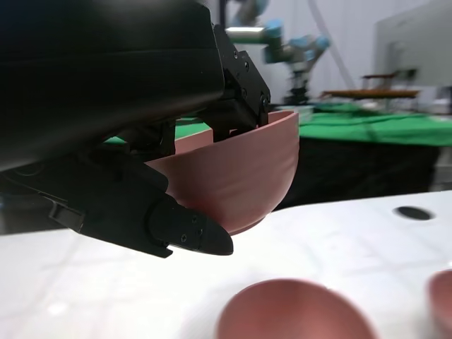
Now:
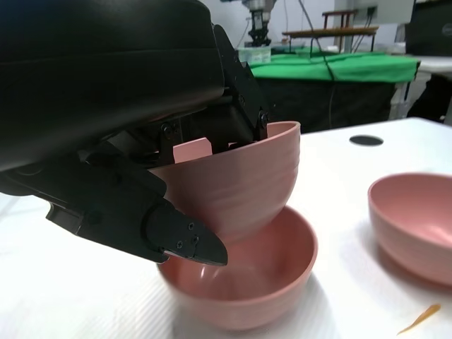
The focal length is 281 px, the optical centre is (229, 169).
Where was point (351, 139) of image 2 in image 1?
[396, 210]
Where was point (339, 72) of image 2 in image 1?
[380, 134]
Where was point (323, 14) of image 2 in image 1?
[363, 77]
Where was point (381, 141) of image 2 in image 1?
[432, 215]
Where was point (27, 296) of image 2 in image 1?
out of view
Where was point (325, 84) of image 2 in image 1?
[366, 146]
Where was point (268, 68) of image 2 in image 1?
[308, 128]
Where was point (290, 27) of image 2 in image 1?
[330, 87]
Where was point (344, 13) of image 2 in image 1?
[384, 77]
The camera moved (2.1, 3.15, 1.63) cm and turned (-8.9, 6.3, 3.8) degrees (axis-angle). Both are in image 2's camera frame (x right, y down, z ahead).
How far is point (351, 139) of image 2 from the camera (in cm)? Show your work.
Same point in image 1: (396, 210)
Lens distortion: small
Without the rotation = (396, 210) rotated by (8.9, -6.3, -3.8) degrees = (356, 156)
Shift in y = 156 − 139 = 17 px
Pixels from centre = 156 − 169 = -13 px
Depth = (focal length × move down − pixels from centre × move ahead) ÷ shift = (281 × 3.15 − (-13) × 1.63) ÷ 17 = (885.15 − (-21.19)) ÷ 17 = 906.34 ÷ 17 = 53.3 cm
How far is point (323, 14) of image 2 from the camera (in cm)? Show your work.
Same point in image 1: (363, 77)
Lens distortion: small
Without the rotation = (363, 77) rotated by (8.9, -6.3, -3.8) degrees = (326, 23)
Shift in y = 23 − 14 = 9 px, too small to triangulate
Depth ≈ 111.5 cm
